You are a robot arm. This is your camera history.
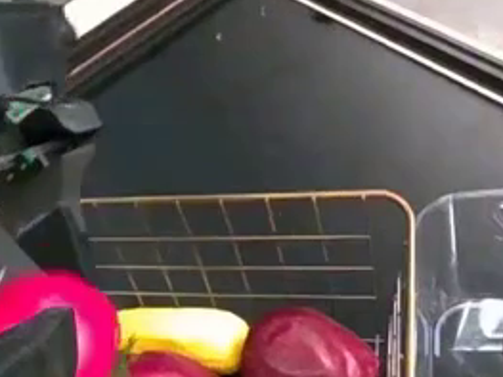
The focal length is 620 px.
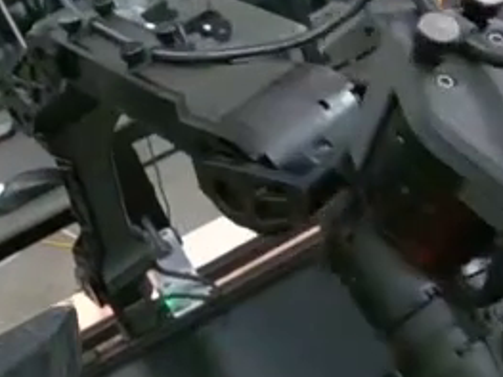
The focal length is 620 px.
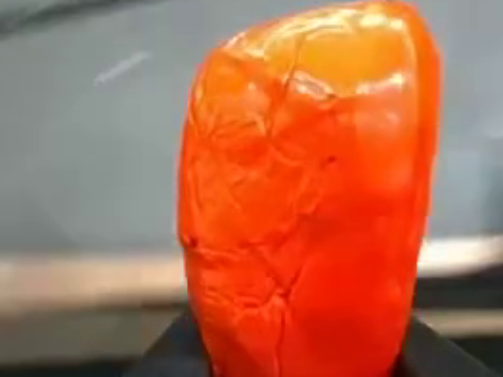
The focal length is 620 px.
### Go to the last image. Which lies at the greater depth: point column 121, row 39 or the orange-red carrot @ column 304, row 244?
point column 121, row 39

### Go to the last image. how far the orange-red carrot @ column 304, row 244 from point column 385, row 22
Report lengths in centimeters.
3.0

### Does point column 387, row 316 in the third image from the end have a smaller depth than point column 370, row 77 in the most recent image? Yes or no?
no

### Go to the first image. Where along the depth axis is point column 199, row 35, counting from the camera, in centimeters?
71.6

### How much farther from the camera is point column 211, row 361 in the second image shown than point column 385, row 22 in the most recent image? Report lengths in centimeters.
61.6

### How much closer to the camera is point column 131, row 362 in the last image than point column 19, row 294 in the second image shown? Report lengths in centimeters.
216.7

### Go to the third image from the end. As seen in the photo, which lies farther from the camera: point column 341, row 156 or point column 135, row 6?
point column 135, row 6

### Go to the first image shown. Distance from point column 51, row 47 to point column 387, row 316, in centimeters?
30.2

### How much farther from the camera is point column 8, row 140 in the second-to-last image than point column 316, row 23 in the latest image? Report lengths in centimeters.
125.7

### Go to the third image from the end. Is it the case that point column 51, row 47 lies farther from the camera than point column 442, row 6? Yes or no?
no

